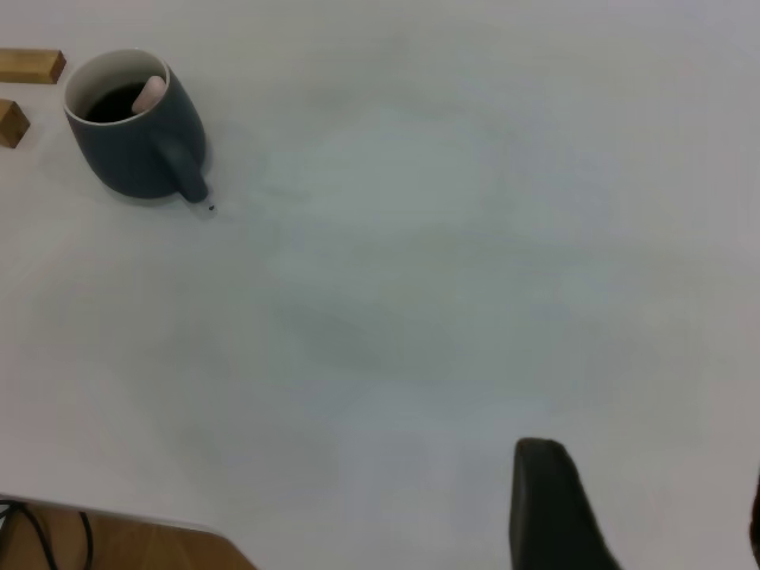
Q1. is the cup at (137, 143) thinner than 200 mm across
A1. yep

